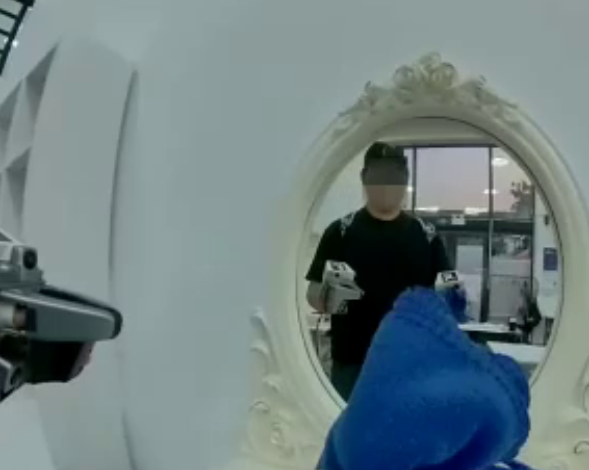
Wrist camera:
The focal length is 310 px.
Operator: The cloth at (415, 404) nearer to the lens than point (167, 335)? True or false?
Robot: True.
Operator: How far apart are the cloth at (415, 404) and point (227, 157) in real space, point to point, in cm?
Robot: approx 71cm
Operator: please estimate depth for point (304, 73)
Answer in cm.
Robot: 65cm from the camera.
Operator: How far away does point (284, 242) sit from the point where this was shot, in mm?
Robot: Roughly 572mm.
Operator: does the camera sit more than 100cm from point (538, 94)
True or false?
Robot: False.
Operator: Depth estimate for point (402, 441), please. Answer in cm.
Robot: Estimated at 8cm.
